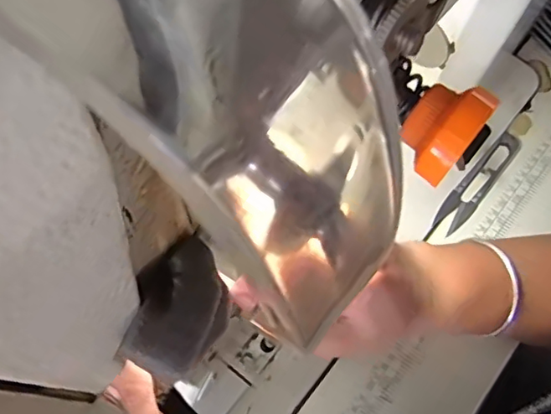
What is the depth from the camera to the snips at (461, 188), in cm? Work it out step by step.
Opposite edges: (509, 132), (425, 239)
Real size parallel to the image plane: about 12.3 cm
Size in pixels = sqrt((509 - 425)^2 + (239 - 132)^2) = 136 px
Focal length: about 570 px
Depth = focal length * real size / size in pixels = 570 * 12.3 / 136 = 51.6 cm
